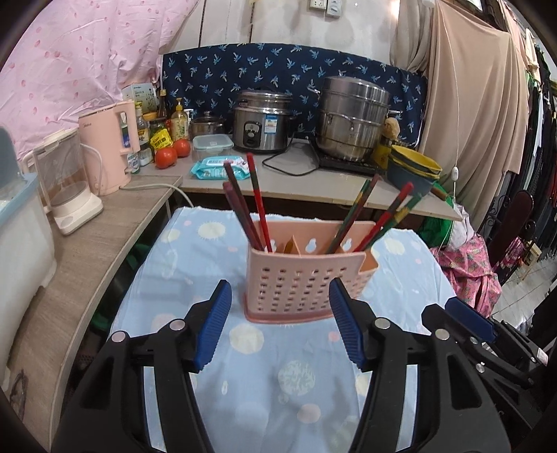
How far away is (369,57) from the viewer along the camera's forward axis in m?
0.856

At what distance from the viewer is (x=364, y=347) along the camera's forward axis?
6.5 cm

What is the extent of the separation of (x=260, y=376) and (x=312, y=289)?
0.455 feet

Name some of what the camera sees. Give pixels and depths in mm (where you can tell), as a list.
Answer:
- blender [66,181]
- steamer pot [353,118]: 657 mm
- pink kettle [108,146]: 406 mm
- wipes pack [219,167]
- blue patterned cloth [279,376]: 234 mm
- counter [279,181]: 654 mm

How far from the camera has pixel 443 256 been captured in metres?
0.779

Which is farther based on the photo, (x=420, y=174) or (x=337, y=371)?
(x=420, y=174)

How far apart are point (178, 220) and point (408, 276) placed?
54.8cm

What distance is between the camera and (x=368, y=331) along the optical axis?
0.235 feet

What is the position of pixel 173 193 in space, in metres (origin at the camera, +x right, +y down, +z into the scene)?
(-0.307, -0.093, 0.565)

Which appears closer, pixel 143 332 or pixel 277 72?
pixel 143 332

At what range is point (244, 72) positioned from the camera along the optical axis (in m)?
0.855

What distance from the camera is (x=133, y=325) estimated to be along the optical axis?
0.249 metres

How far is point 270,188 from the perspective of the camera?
0.611m

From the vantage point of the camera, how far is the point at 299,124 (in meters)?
1.057

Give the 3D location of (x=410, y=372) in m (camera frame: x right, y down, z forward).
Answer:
(0.208, 0.233, 0.232)

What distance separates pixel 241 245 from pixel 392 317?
0.326 metres

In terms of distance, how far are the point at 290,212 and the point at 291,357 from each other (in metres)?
0.463

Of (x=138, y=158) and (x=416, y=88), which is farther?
(x=416, y=88)
